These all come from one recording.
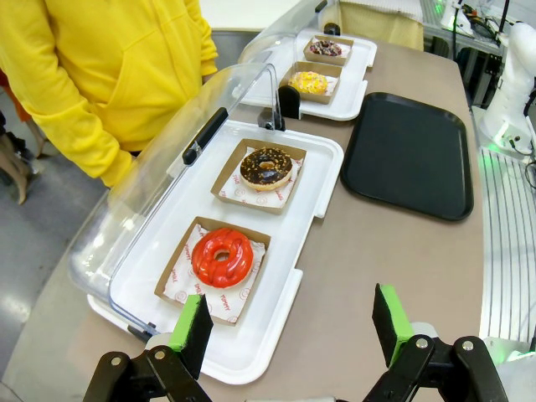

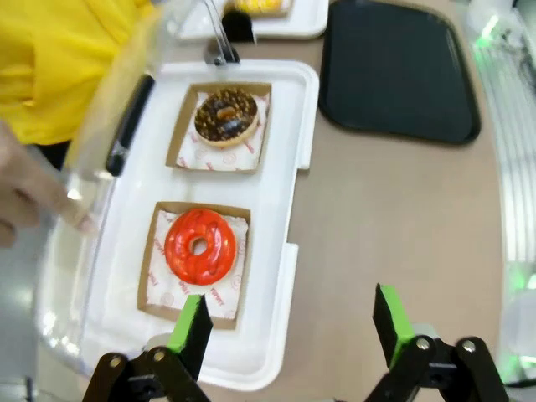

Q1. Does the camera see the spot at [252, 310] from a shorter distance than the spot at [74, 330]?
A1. No

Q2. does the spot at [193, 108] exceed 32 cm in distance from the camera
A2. Yes

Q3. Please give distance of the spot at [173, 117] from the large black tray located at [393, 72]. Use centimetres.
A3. 36.5 cm

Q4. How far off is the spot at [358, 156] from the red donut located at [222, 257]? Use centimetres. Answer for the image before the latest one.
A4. 33.0 cm

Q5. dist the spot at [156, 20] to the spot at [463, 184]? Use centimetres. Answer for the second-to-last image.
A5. 69.9 cm

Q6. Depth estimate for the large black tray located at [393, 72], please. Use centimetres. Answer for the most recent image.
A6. 43.0 cm

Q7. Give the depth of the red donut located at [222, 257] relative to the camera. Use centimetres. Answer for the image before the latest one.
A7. 44.3 cm

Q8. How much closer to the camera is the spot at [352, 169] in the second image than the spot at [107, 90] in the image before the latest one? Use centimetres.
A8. 11.0 cm

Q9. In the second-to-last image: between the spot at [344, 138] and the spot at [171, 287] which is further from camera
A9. The spot at [344, 138]

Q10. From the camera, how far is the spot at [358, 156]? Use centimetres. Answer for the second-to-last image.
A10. 57.2 cm

